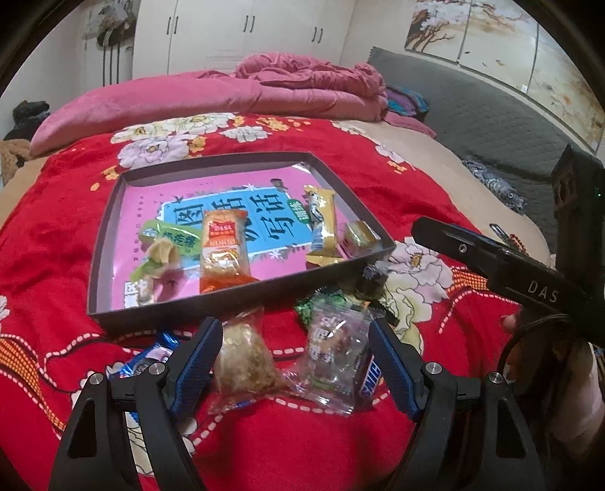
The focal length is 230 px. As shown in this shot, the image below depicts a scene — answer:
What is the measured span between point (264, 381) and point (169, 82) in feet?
2.662

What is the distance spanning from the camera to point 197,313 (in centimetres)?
17.0

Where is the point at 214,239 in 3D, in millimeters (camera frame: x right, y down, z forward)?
(-77, -18, 206)

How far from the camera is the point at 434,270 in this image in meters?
0.258

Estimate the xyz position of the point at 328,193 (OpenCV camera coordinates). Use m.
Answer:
(0.038, -0.083, 0.285)

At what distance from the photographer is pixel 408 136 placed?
37.05 inches

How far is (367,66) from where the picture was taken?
0.810 metres

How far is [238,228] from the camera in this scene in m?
0.223

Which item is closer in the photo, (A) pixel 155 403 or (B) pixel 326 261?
(A) pixel 155 403

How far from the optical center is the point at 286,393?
152 millimetres

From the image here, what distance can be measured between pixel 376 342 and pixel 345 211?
0.767 ft

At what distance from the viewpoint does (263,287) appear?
0.602 feet

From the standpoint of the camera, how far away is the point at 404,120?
1.162m

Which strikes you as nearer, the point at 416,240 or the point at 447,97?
the point at 416,240

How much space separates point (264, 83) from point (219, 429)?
837 millimetres

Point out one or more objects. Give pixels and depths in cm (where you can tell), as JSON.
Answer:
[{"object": "blue pack", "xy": [151, 359]}, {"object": "grey padded headboard", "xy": [492, 113]}, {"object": "yellow bar", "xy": [321, 226], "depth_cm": 24.3}, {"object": "dark shallow box", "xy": [182, 302], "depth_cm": 15.5}, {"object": "clear-wrapped brown cake", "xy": [244, 355]}, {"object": "orange pack", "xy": [223, 249], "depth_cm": 19.8}]

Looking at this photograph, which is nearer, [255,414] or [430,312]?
[255,414]

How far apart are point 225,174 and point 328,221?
0.183 m
